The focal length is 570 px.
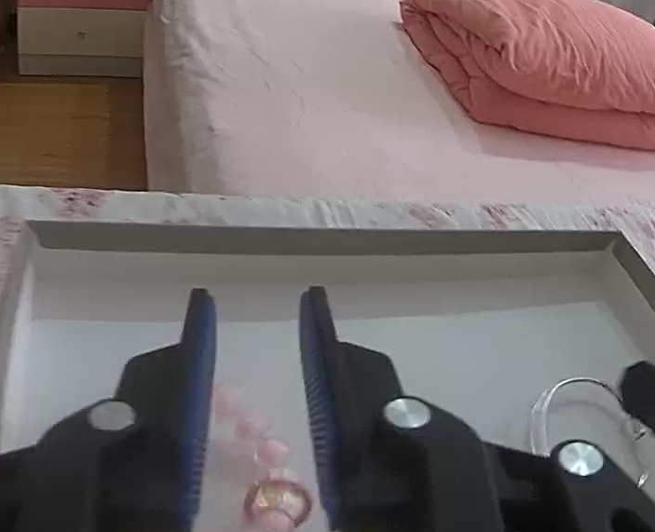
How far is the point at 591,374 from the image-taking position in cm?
27.7

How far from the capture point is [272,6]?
1341 millimetres

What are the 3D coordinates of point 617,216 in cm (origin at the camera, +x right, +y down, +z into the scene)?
(22.6, -3.0, 40.4)

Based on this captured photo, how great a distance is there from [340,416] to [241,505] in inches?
4.67

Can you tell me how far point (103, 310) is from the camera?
9.08 inches

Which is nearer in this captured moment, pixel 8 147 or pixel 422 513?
pixel 422 513

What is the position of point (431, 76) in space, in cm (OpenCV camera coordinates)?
(24.9, -43.0, 126.4)

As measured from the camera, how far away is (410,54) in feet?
4.369

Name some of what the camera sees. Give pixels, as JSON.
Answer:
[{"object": "pink bead bracelet", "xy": [250, 499]}]

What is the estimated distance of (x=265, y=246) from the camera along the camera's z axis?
0.253m

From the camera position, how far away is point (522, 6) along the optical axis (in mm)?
1144

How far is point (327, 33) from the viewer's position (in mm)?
1301

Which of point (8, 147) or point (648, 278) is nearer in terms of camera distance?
point (648, 278)

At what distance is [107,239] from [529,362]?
20.7 centimetres

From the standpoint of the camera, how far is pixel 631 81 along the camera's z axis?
1119mm

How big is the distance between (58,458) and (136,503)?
12 millimetres

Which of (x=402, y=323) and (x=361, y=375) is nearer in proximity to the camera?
(x=361, y=375)

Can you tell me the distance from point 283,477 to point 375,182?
75.8 centimetres
